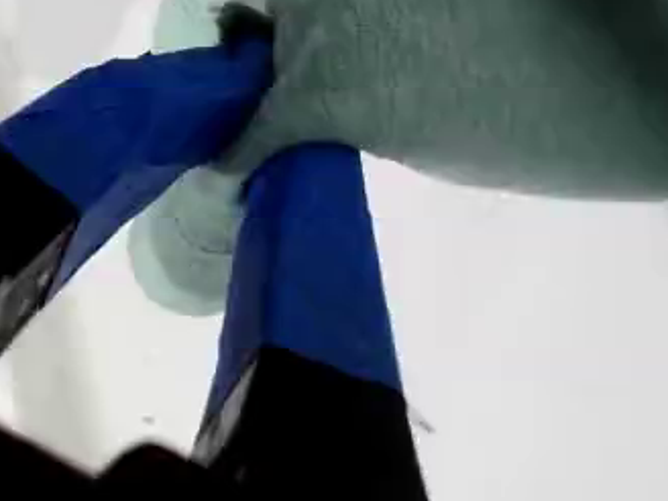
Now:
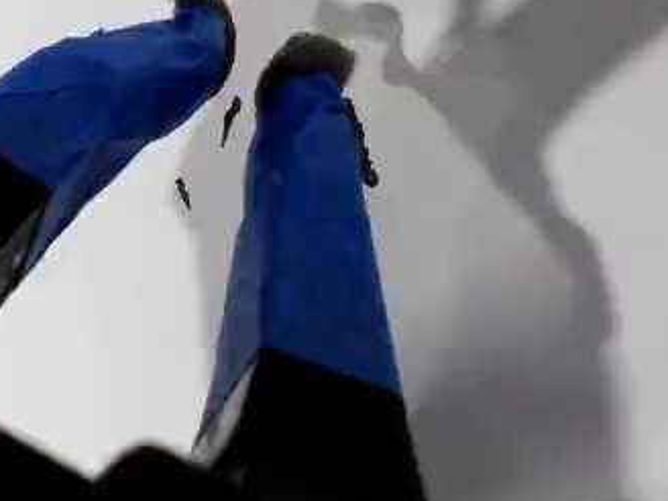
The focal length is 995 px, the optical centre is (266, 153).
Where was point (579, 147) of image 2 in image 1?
out of view
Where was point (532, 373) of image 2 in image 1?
out of view
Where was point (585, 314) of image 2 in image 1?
out of view
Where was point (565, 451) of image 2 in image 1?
out of view
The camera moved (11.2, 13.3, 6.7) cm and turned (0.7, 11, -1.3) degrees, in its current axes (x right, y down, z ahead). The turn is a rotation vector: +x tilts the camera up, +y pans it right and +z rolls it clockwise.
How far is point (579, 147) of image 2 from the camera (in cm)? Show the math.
In image 1: out of view, so can't triangulate
Depth by eye: about 16.2 cm
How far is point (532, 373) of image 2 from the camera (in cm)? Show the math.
In image 1: out of view, so can't triangulate
Depth by eye: about 17.3 cm
